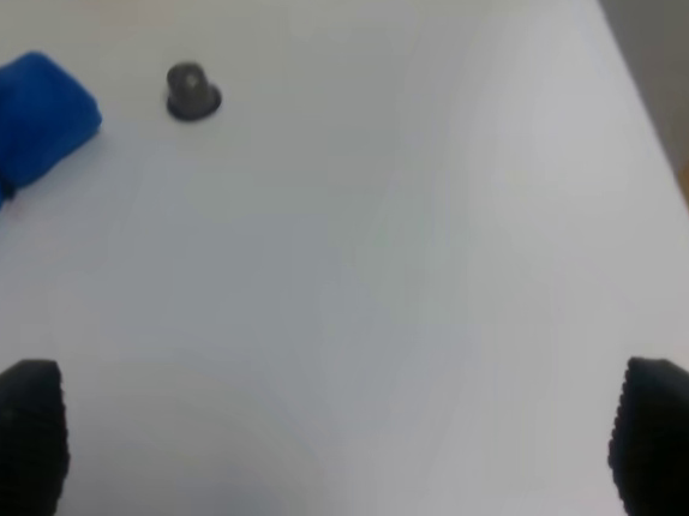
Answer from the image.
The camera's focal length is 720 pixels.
Q: After a quarter turn to the right, which edge would the small grey cap at <196, 99> be closer to, the bottom or top?
A: top
Q: If a spotlight crossed the photo starting at the left edge, would it light the blue cloth at <19, 117> after or before lighting the centre?
A: before
